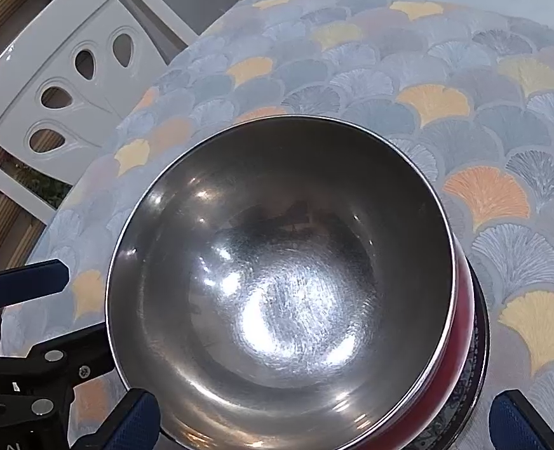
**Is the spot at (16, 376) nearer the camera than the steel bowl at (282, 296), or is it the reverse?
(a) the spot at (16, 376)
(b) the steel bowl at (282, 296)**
(a)

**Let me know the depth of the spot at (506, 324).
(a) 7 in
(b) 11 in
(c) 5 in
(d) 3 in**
(a)

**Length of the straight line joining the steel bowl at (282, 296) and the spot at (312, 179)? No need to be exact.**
2 in

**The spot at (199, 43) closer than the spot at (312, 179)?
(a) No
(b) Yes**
(a)

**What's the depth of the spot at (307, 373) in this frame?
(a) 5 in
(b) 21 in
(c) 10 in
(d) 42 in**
(a)

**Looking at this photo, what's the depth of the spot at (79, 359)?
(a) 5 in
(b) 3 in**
(a)

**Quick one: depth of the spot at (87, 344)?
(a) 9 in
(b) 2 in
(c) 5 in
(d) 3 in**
(c)

